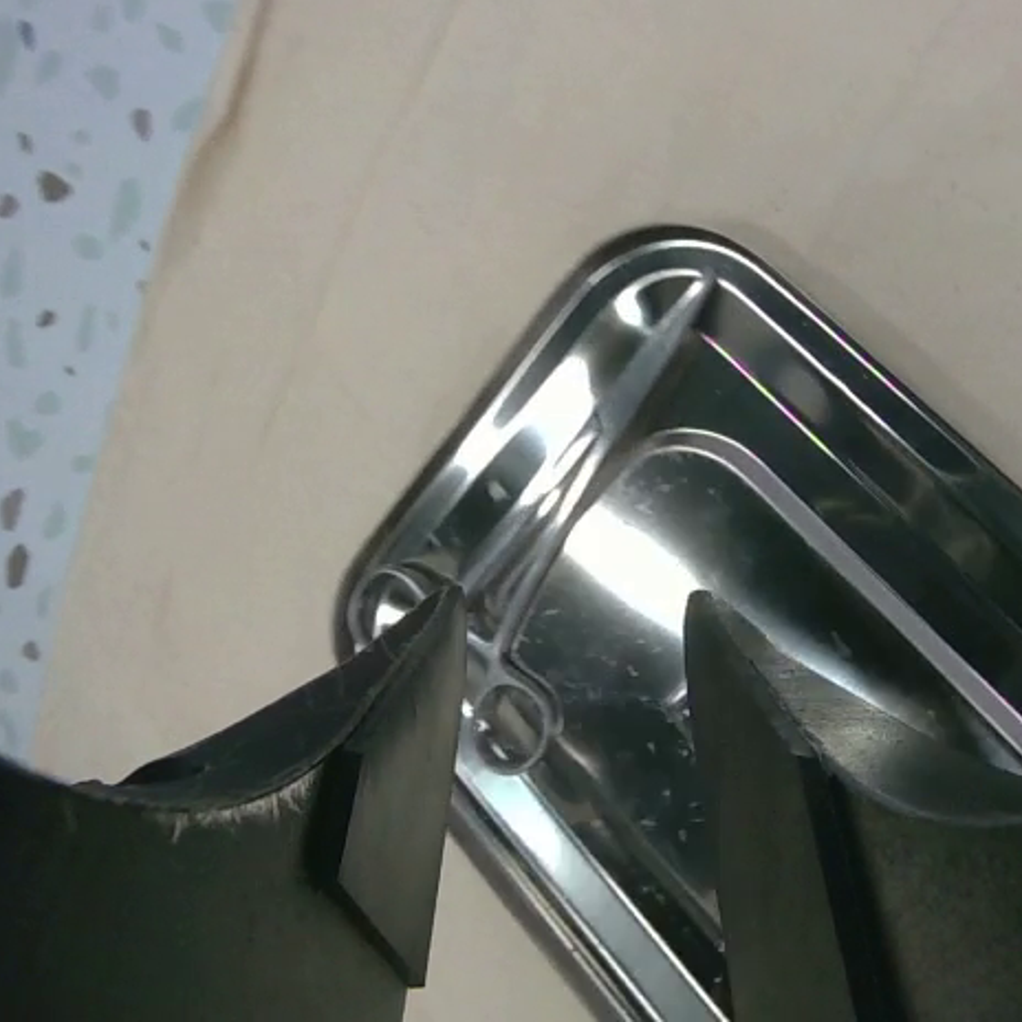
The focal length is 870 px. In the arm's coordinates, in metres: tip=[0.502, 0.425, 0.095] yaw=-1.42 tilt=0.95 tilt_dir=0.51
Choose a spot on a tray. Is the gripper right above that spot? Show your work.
Tray: at (917, 494)
Where the gripper would land: (697, 579)
Gap right in the image ≈ 0.050 m
Gap up in the image ≈ 0.020 m
Image right, in the arm's axes = (cos(yaw), sin(yaw)) = (cos(-1.42), sin(-1.42)) = (0.150, -0.989)
Image up, in the arm's axes = (-sin(yaw), cos(yaw)) = (0.989, 0.150)
Move = gap right × image right + gap up × image up = 0.050 × (0.150, -0.989) + 0.020 × (0.989, 0.150) = (0.027, -0.046) m
Goal = tip + move = (0.502, 0.425) + (0.027, -0.046) = (0.529, 0.379) m
Distance to move = √(0.027² + (-0.046)²) = 0.053 m
Lined up (within 0.02 m)? 0.053 ≥ 0.02, so no
